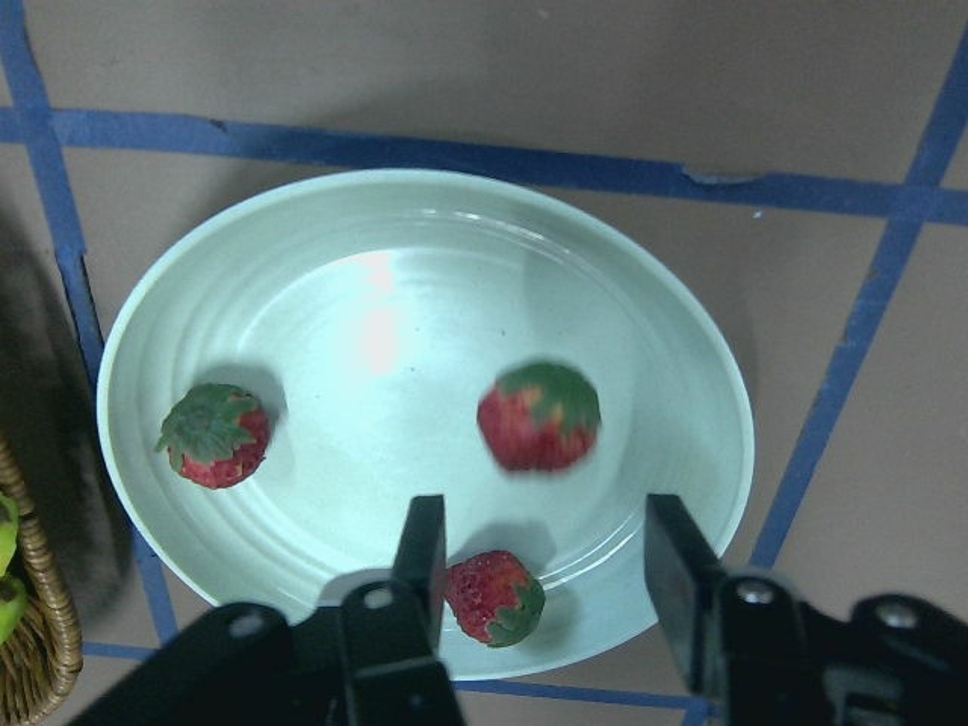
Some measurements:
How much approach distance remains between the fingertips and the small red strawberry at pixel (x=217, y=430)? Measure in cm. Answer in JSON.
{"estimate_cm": 5}
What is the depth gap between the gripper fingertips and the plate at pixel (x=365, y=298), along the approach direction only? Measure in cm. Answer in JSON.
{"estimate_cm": 5}
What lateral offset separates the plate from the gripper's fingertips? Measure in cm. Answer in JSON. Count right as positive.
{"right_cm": -5}
